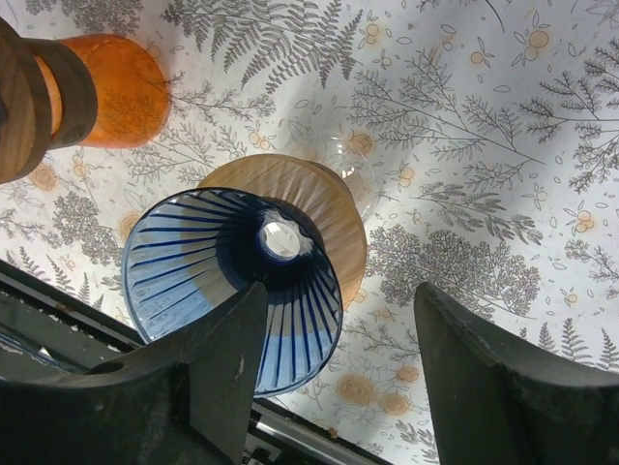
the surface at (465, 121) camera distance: 31.1 centimetres
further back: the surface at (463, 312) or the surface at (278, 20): the surface at (278, 20)
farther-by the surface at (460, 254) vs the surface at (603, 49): 7.1 centimetres
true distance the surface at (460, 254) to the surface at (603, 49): 17.9 centimetres
